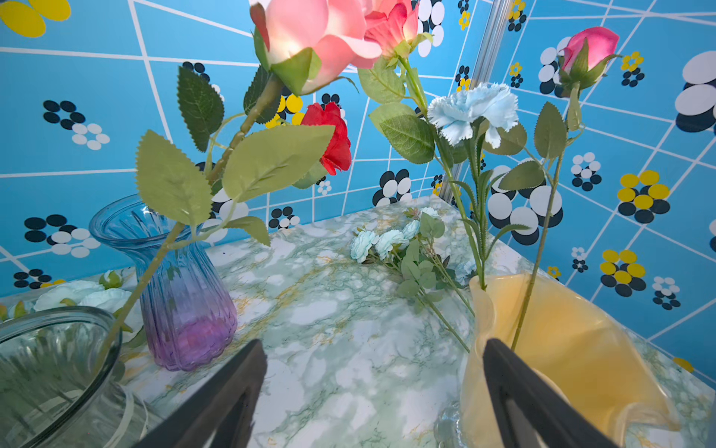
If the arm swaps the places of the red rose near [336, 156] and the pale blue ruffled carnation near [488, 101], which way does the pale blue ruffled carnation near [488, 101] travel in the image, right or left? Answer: Left
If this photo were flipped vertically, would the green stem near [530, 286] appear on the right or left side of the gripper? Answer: Right
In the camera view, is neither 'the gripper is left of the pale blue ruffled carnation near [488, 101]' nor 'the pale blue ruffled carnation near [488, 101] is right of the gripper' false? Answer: Yes
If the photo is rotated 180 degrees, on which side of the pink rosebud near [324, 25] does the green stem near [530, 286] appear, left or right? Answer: Left
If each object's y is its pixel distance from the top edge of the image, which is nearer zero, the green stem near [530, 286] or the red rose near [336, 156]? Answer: The red rose
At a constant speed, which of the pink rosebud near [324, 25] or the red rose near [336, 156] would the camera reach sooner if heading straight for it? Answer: The pink rosebud
